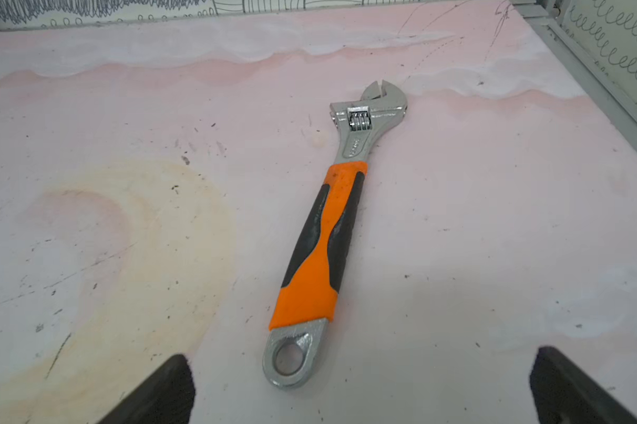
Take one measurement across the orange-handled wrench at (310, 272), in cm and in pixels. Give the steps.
Actual span ≈ 19.6 cm
Endpoints: (272, 382), (377, 83)
Apparent span = √((377 - 272)² + (382 - 83)²) = 317 px
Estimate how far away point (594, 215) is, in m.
0.213
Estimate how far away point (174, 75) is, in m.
0.298
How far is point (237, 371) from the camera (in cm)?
16.0
